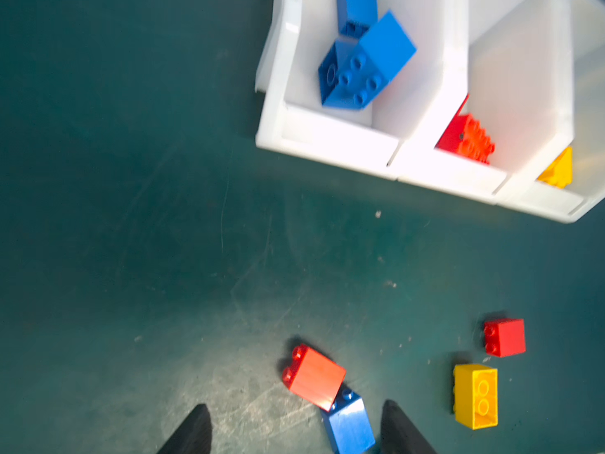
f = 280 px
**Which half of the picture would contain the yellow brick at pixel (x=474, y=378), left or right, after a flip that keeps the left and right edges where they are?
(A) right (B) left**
A

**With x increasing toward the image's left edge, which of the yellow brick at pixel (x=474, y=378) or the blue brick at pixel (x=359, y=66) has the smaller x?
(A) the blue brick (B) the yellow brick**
B

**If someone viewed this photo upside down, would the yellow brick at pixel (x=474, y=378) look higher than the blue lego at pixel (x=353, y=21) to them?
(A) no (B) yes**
B

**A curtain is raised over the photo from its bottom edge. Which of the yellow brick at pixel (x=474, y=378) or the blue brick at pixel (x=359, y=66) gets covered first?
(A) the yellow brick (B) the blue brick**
A

